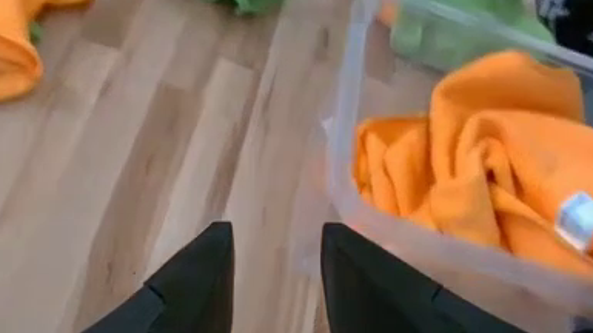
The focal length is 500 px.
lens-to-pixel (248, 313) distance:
36.9cm
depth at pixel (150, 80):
43.2cm
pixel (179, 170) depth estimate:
40.3cm
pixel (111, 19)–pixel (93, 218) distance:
19.9cm
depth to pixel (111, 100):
41.0cm
